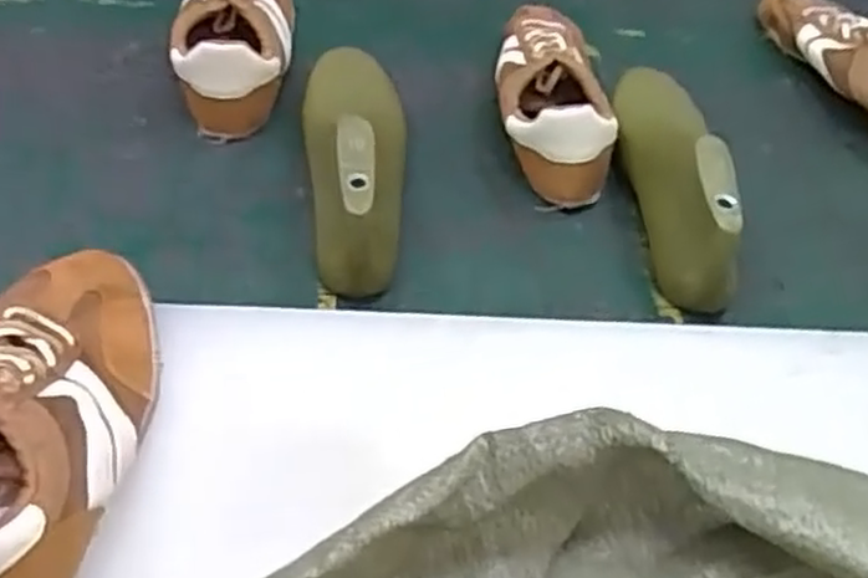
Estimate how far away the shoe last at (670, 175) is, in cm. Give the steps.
Opposite edges: (645, 66), (716, 314)
Physical size ≈ 21.3 cm
Size in pixels = √((716 − 645)² + (314 − 66)²) = 258 px
Focal length ≈ 920 px
Depth = focal length × physical size / size in pixels = 920 × 21.3 / 258 = 76.0 cm
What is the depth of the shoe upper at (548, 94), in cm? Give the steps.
Opposite edges: (517, 9), (593, 204)
Physical size ≈ 18.9 cm
Size in pixels = √((593 − 517)² + (204 − 9)²) = 209 px
Depth = focal length × physical size / size in pixels = 920 × 18.9 / 209 = 83.2 cm
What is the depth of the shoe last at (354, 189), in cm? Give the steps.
Opposite edges: (345, 47), (372, 296)
Physical size ≈ 20.4 cm
Size in pixels = √((372 − 345)² + (296 − 47)²) = 250 px
Depth = focal length × physical size / size in pixels = 920 × 20.4 / 250 = 75.1 cm
